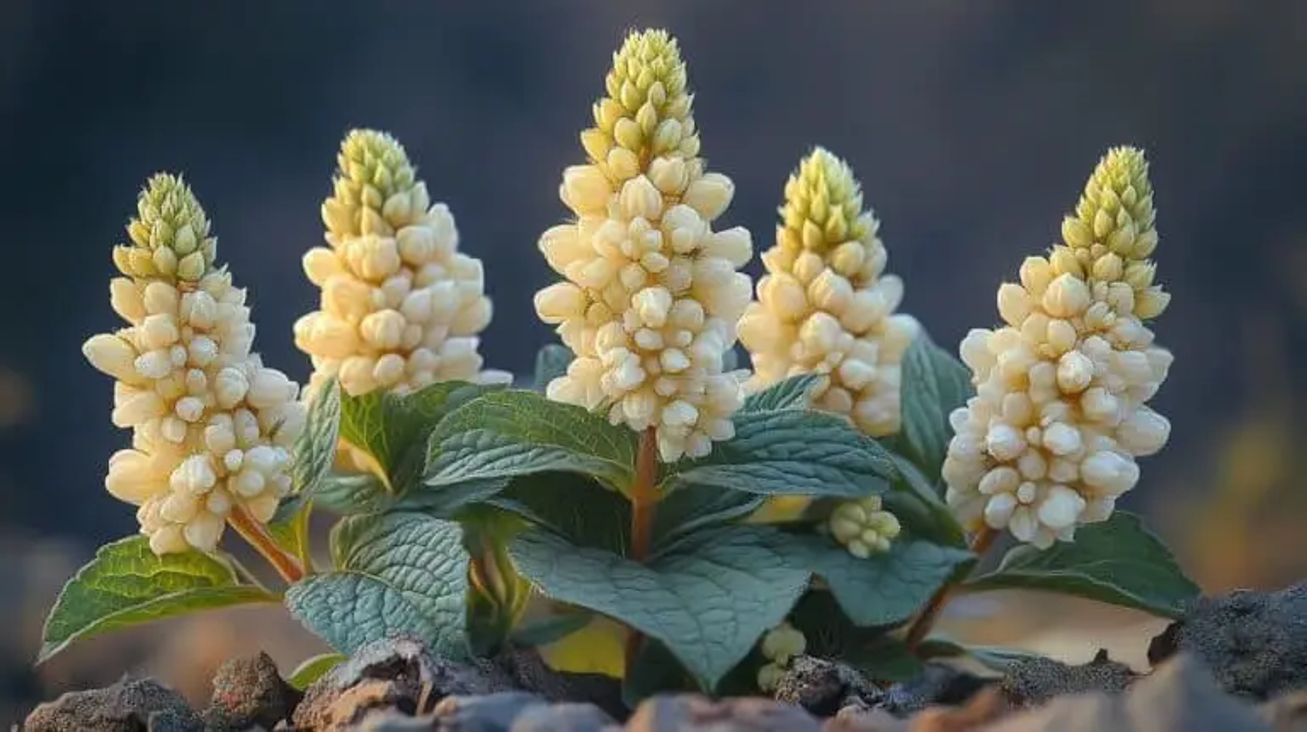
**Question:** What depth does the camera see the flowering plant at? Roughly is fine. Use a full sentence.
**Answer:** The depth of the flowering plant is 15 in.

**Question:** Which lies at a shorter distance from the camera: point <465, 307> or the cluster of rounded petals @ <649, 263>? Use a full sentence.
**Answer:** Of point <465, 307> and the cluster of rounded petals @ <649, 263>, the lower depth value goes to the cluster of rounded petals @ <649, 263>.

**Question:** distance camera the rock @ <1062, 678>
Roughly is fine. Use a full sentence.
**Answer:** From where the picture was taken, the rock @ <1062, 678> is about 15 in away.

**Question:** How far into the scene is the large green leaf @ <679, 588>, counting from the camera? Roughly is fine. Use a full sentence.
**Answer:** By my estimate, the large green leaf @ <679, 588> is 15 in from the camera.

**Question:** Say the depth of the plant stalk @ <642, 518>. Roughly is fine. Use a full sentence.
**Answer:** The z-distance from the camera to the plant stalk @ <642, 518> is 15 in.

**Question:** From where this photo was taken, how far away is point <679, 383>? Roughly is fine. Use a full sentence.
**Answer:** The distance from the camera to point <679, 383> is 14 in.

**Question:** If I'm looking through this camera, how far away is point <684, 235>? Roughly is fine. Use a full sentence.
**Answer:** Point <684, 235> appears at a camera distance of 14 in.

**Question:** Looking at this photo, what's the depth of point <696, 196>? Roughly is fine. Use a full sentence.
**Answer:** Point <696, 196> lies at roughly 14 in from the camera.

